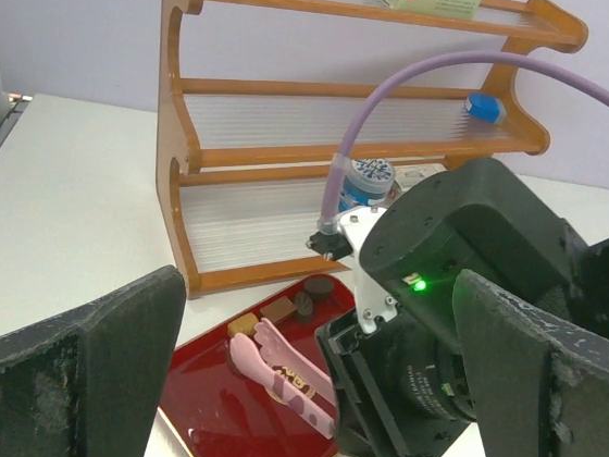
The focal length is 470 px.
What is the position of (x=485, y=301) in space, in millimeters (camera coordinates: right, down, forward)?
(46, 19, 116)

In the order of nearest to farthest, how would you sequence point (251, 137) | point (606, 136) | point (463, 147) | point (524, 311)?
point (524, 311) < point (251, 137) < point (463, 147) < point (606, 136)

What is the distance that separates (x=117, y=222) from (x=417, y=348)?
1.396 ft

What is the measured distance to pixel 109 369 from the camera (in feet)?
0.342

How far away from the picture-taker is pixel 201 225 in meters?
0.590

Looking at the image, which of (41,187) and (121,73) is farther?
(121,73)

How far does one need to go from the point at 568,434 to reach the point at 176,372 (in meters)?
0.422

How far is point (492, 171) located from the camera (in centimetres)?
17.8

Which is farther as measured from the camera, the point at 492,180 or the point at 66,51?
the point at 66,51

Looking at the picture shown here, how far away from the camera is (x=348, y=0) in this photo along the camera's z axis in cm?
46.0

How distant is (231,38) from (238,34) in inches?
0.49

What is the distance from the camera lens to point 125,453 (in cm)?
11.2

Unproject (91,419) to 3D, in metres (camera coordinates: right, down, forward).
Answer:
(-0.043, 0.038, 0.097)

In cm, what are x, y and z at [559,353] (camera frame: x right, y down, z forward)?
(4.4, 2.2, 7.9)

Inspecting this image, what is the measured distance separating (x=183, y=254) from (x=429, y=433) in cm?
32.8

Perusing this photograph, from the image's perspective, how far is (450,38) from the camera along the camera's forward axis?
66.7cm

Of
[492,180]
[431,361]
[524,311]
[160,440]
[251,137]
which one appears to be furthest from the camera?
[251,137]

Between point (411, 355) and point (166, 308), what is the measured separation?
0.526ft

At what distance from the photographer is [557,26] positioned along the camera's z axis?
0.577 meters

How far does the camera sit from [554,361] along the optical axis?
0.079m

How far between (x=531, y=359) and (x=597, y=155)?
93.0 centimetres

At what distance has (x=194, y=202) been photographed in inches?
24.25

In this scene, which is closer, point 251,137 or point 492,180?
point 492,180
